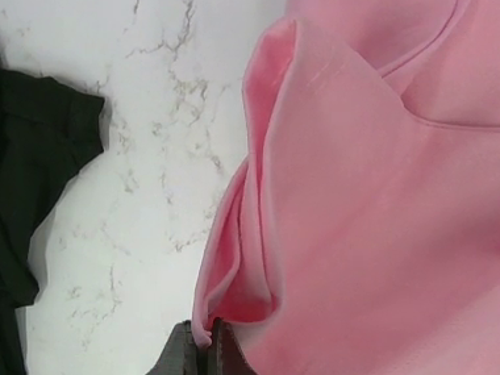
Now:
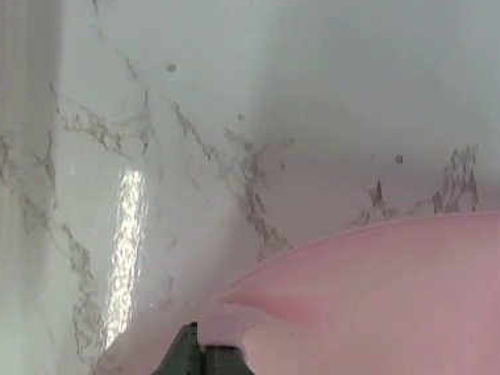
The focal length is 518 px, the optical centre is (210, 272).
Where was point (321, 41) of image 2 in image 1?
out of view
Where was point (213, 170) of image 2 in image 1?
out of view
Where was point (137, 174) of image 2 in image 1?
out of view
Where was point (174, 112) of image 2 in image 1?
out of view
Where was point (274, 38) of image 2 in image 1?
out of view
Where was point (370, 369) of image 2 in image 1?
out of view
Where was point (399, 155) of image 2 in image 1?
out of view
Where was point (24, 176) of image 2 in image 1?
out of view
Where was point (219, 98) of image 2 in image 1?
out of view
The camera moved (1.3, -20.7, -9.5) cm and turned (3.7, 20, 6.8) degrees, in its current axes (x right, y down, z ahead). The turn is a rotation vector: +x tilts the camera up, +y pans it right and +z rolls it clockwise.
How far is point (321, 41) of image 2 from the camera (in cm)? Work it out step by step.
Match in image 1: out of view, so can't triangulate
Depth by eye ≈ 23.5 cm
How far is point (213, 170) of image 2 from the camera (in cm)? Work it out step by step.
Match in image 1: out of view, so can't triangulate
Depth by eye ≈ 25.3 cm
